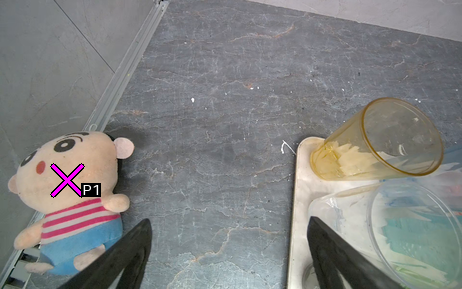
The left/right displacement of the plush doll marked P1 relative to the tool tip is 20.0cm left.
